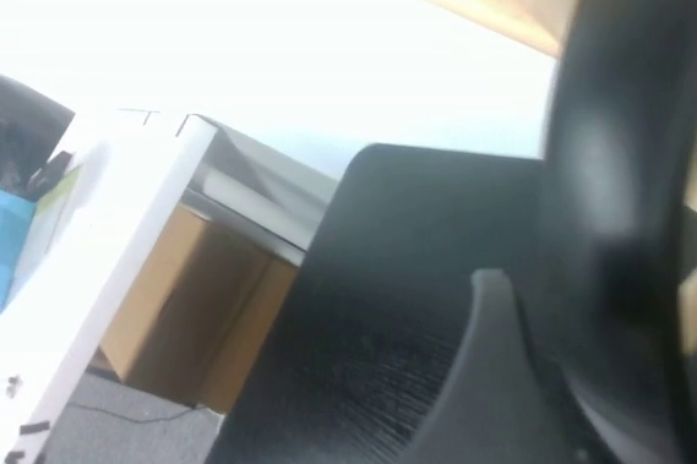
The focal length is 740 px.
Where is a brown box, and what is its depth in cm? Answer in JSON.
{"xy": [186, 334], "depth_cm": 188.0}
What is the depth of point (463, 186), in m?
0.669
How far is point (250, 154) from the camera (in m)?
1.249
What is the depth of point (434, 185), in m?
0.703
